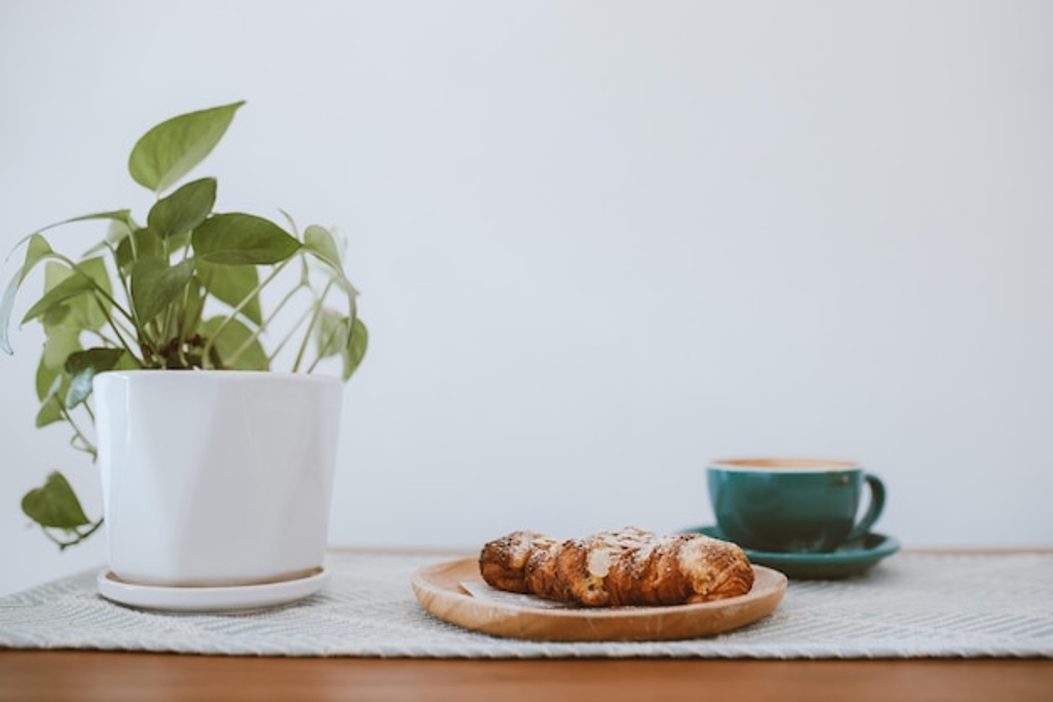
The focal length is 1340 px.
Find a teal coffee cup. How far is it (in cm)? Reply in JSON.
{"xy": [793, 502], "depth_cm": 90.7}
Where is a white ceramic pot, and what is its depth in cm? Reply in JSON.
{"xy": [216, 473], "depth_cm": 78.4}
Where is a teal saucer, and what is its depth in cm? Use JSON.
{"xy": [820, 563], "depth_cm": 88.3}
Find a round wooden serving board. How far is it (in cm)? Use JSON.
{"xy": [589, 620], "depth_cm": 69.9}
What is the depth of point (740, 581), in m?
0.742
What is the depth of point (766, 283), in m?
1.172
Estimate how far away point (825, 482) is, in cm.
90.7
